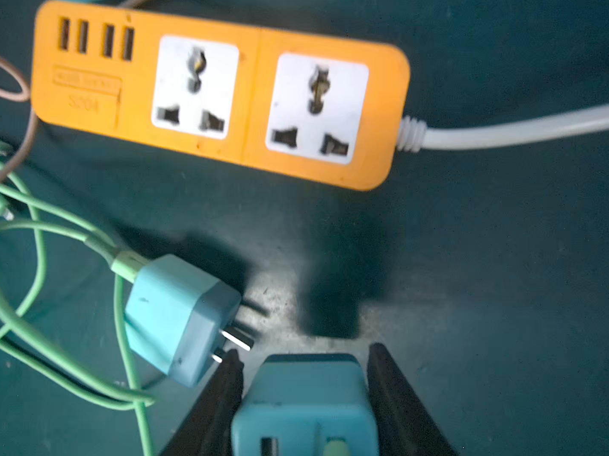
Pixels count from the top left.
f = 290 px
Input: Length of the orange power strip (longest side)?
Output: It comes to about 162 millimetres.
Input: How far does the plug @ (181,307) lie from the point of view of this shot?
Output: I'd estimate 130 millimetres.
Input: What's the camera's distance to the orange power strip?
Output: Roughly 113 millimetres from the viewpoint.
